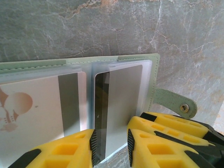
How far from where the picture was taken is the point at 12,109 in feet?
0.23

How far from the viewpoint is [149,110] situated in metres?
0.18

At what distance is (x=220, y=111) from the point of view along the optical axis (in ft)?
1.64

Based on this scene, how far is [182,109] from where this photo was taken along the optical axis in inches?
5.73

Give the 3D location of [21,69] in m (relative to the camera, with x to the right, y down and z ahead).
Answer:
(-0.050, -0.009, 0.076)

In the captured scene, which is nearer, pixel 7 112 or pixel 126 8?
pixel 7 112

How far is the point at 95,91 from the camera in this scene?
0.10 metres

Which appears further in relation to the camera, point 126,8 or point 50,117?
point 126,8

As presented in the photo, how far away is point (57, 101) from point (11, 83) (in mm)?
26

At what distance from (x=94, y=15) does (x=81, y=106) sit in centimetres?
6.4

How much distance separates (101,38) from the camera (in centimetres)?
10.2

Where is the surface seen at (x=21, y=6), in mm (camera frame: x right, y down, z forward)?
(-44, -39, 68)

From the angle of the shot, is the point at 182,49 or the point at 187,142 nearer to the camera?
the point at 187,142

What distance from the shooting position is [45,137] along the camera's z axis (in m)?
0.09

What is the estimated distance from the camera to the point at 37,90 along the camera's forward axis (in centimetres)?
7.6

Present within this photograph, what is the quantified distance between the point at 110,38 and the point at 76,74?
0.136 ft

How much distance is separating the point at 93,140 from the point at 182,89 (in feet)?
0.63
